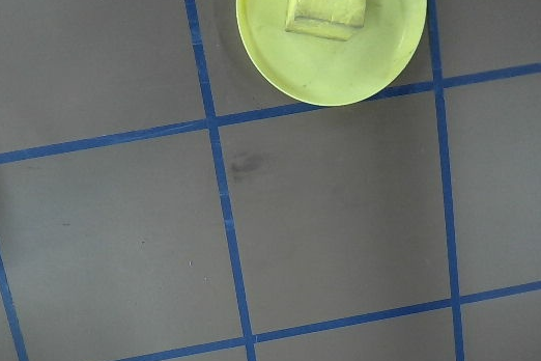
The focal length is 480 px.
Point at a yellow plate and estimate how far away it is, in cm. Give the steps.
Location: (317, 71)
Opposite edges: (245, 45), (416, 45)
Span in the image = 416 - 245 = 171 px
Physical span ≈ 16.9 cm
Distance from the camera = focal length · physical span / span in the image = 480 · 16.9 / 171 = 47.4 cm
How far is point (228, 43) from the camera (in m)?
0.475
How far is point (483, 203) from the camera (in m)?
0.525
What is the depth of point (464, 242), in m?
0.532
